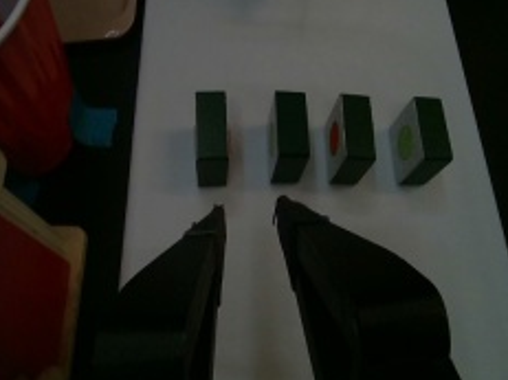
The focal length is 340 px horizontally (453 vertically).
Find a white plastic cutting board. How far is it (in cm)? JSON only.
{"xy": [247, 23], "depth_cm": 27.7}
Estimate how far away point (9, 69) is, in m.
0.158
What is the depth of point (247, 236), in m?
0.225
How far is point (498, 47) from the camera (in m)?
0.293
